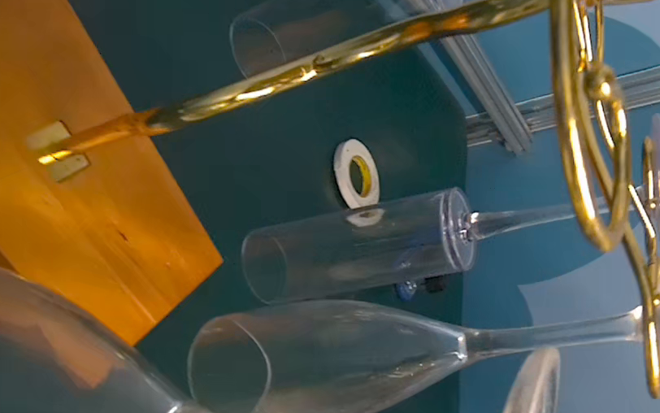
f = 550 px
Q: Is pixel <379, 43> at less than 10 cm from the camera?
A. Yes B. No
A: B.
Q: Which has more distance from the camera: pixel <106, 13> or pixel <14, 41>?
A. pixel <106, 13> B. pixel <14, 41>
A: A.
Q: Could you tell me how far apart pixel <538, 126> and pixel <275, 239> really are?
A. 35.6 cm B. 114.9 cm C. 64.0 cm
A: C.
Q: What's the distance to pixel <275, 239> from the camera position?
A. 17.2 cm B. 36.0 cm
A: B.
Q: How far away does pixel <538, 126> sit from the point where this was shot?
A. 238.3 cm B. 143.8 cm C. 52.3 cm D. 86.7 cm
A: D.
